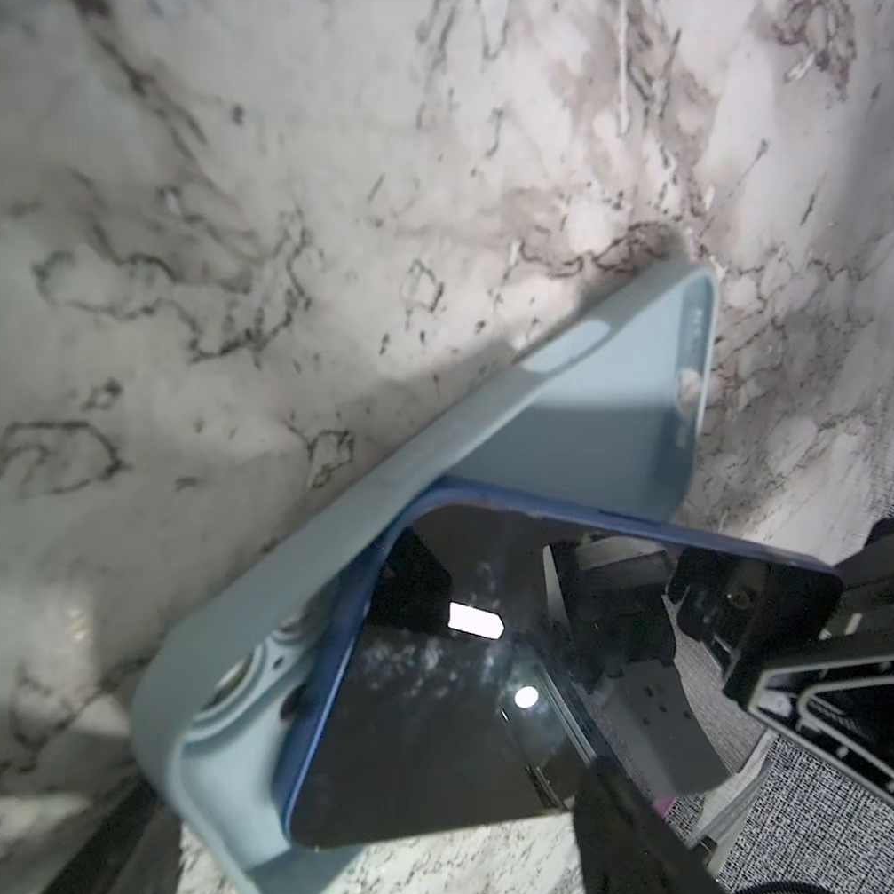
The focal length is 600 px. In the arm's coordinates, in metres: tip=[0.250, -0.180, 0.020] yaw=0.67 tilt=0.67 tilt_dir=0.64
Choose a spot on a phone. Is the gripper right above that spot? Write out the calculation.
Phone: at (494, 666)
Going straight down, the gripper lands at: (326, 750)
Error right in the picture ~ 0.035 m
Error up in the picture ~ 0.001 m
Picture right, in the arm's axes = (cos(yaw), sin(yaw)) = (cos(0.67), sin(0.67)) = (0.784, 0.621)
Picture up, in the arm's axes = (-sin(yaw), cos(yaw)) = (-0.621, 0.784)
Move = error right * picture right + error up * picture up = 0.035 * (0.784, 0.621) + 0.001 * (-0.621, 0.784) = (0.027, 0.023) m
Target = tip + move = (0.250, -0.180) + (0.027, 0.023) = (0.277, -0.157) m
Distance to move = sqrt(0.027**2 + 0.023**2) = 0.035 m
Lined up (within 0.02 m)? 0.035 >= 0.02, so no
